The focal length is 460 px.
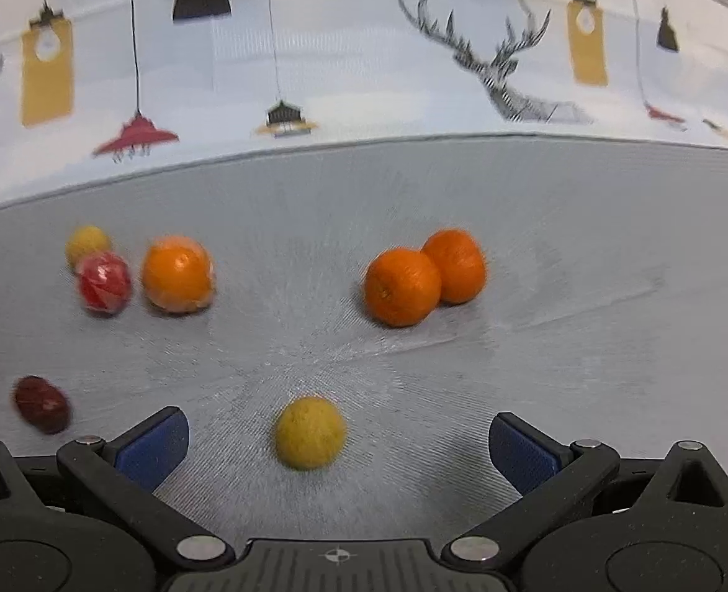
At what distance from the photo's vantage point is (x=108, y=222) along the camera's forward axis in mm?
272

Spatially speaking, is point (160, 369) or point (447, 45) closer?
point (160, 369)

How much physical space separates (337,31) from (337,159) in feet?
0.582

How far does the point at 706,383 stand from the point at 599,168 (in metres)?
0.229

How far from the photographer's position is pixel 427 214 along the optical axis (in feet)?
0.932

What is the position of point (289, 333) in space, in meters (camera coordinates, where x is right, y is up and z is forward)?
(-0.033, -0.017, 0.207)

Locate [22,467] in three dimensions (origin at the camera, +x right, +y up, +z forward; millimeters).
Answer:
(-71, -36, 73)

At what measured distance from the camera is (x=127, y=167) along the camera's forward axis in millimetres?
326

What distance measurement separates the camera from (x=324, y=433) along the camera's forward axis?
156 mm

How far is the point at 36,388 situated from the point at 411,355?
6.43 inches

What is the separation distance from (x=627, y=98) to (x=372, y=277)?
507 millimetres

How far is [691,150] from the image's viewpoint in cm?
42.3

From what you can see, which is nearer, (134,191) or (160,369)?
(160,369)

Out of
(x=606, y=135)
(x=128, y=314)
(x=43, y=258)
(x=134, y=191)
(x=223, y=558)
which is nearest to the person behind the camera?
(x=223, y=558)

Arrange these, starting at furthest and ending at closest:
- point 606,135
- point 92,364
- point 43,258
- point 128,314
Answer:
point 606,135 > point 43,258 > point 128,314 > point 92,364

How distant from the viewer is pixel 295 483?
0.153m

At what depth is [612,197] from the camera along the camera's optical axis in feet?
1.040

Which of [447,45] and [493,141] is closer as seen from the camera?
[493,141]

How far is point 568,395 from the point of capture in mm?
183

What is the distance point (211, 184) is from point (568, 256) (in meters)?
0.239

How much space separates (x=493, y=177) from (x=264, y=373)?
22.5 cm

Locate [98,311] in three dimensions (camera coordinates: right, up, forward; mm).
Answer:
(-136, -7, 211)

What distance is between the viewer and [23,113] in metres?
0.343
